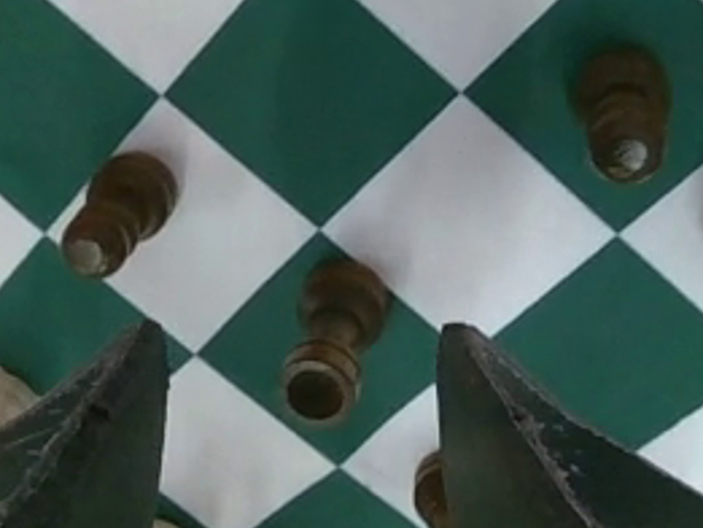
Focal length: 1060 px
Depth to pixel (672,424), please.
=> About 20.1 cm from the camera.
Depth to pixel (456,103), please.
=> About 17.7 cm from the camera.
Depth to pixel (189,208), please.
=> About 19.5 cm from the camera.
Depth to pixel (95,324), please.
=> About 21.1 cm from the camera.
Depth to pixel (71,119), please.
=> About 19.0 cm from the camera.
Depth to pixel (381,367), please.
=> About 20.5 cm from the camera.
